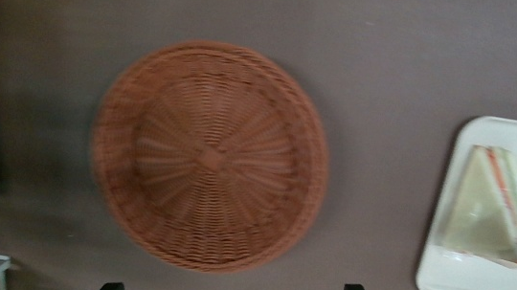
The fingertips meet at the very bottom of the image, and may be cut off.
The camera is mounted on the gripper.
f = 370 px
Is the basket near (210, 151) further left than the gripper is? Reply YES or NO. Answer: YES
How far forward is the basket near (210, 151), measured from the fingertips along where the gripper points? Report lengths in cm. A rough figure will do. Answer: In the gripper's forward direction, the gap from the tips to the basket near (210, 151) measures 34 centimetres.
